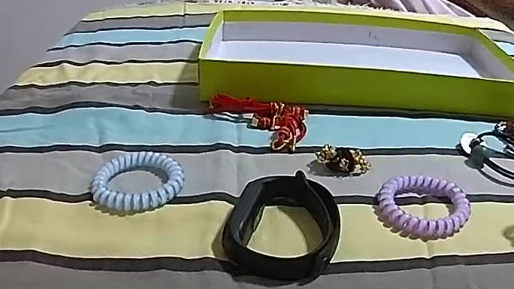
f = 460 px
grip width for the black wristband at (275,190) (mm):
55
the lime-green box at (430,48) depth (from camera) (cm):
47.3
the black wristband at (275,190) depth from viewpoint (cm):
25.1
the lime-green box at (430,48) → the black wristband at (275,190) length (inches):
12.2
